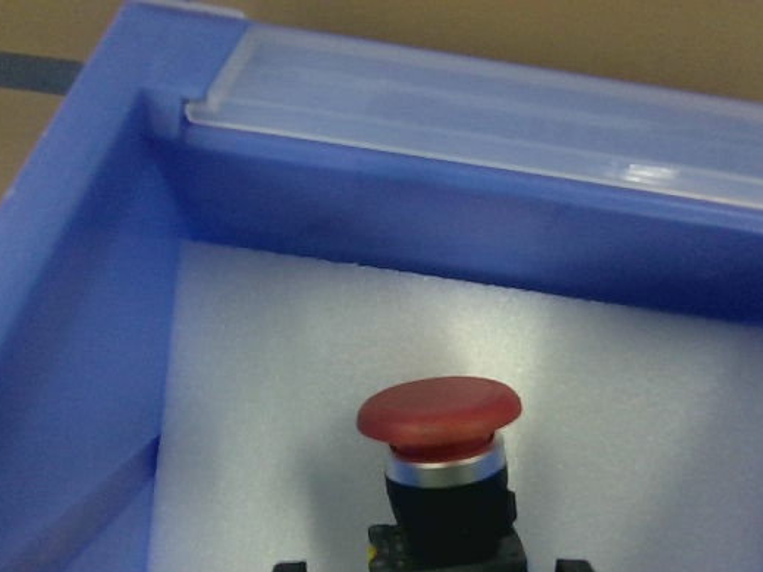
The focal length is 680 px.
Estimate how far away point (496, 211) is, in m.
0.149
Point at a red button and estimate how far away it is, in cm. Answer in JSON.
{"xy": [440, 412], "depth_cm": 15.5}
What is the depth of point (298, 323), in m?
0.181
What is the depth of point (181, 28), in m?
0.144
